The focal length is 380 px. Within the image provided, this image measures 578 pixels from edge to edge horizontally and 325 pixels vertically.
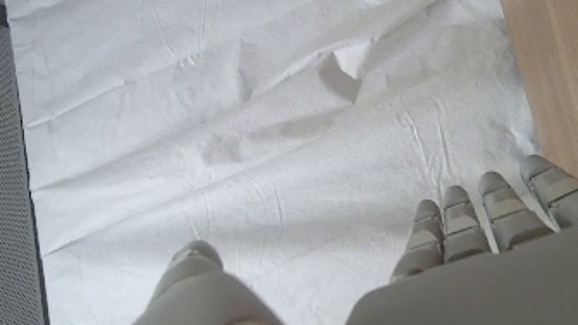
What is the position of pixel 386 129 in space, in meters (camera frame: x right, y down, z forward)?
(0.146, -0.044, 0.545)

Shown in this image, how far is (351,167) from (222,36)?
11.80 inches

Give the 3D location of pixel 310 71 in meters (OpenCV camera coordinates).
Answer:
(0.037, -0.127, 0.582)

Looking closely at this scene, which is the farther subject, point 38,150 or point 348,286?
point 38,150

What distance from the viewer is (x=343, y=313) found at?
1.755 ft

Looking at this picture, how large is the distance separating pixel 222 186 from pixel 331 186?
17.1 cm

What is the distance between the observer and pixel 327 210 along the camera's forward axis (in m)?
0.574

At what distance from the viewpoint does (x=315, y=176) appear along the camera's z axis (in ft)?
1.927

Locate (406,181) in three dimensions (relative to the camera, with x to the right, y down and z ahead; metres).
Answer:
(0.175, 0.026, 0.537)

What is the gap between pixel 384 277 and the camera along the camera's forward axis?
515 millimetres

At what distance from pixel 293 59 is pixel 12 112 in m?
1.364

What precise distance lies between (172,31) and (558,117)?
0.604m

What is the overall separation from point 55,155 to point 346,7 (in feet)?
1.893

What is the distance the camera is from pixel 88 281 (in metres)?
0.724

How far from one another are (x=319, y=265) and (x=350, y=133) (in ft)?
0.602

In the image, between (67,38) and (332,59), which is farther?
(67,38)

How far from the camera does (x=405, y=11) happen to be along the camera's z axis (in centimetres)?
54.0

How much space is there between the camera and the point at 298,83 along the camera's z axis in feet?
1.925

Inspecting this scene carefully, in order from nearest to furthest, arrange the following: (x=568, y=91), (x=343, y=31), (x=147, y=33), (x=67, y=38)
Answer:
(x=568, y=91)
(x=343, y=31)
(x=147, y=33)
(x=67, y=38)

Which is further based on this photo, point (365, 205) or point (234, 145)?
point (234, 145)

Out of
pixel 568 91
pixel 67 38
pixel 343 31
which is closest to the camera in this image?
pixel 568 91

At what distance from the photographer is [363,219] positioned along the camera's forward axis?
547mm

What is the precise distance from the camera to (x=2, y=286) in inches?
55.36
